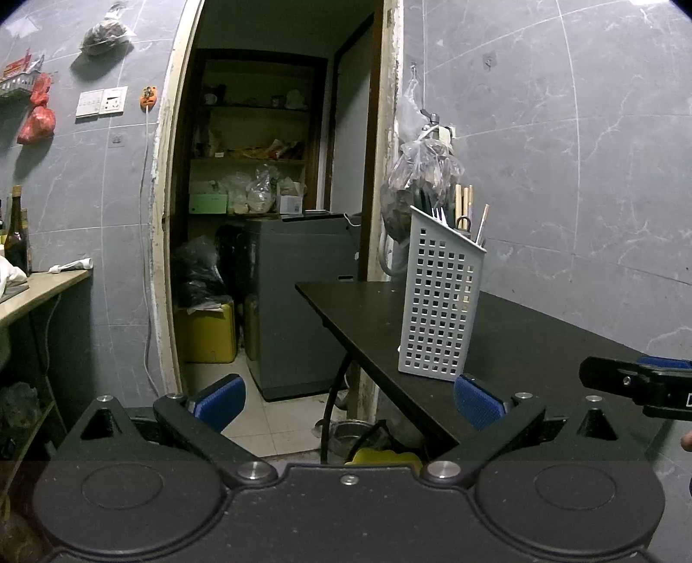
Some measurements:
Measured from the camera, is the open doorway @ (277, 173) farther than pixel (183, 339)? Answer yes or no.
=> yes
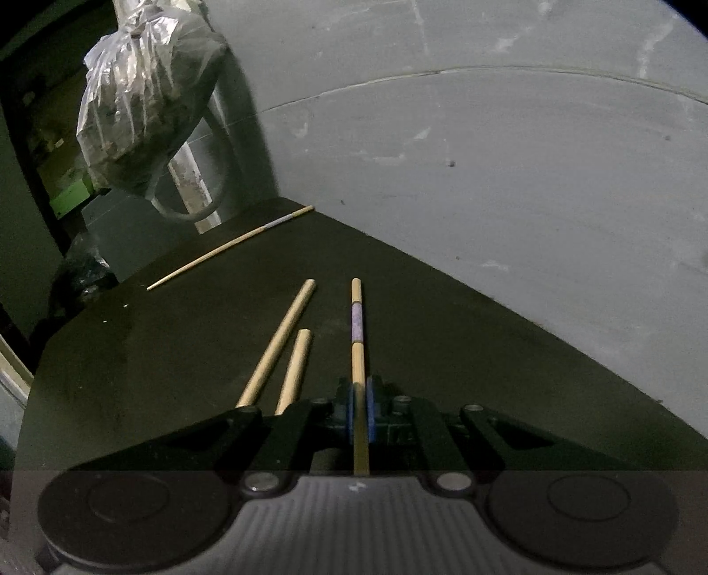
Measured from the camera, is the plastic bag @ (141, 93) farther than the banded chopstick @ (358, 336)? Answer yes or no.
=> yes
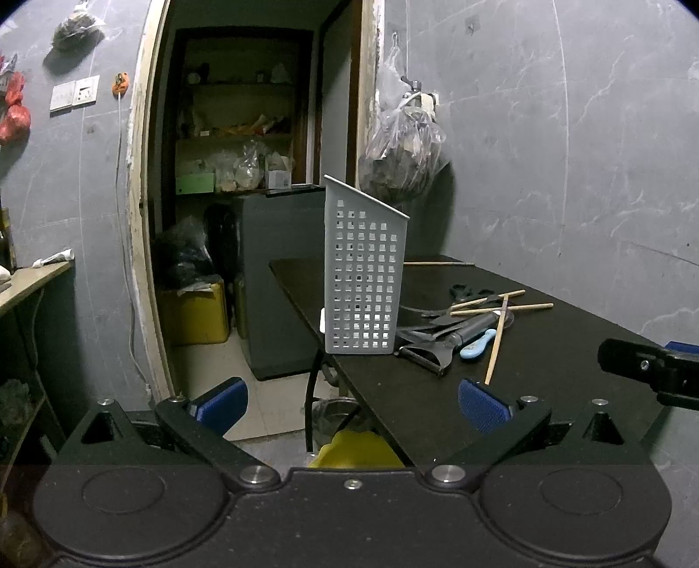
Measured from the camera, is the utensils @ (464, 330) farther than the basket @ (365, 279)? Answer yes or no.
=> yes
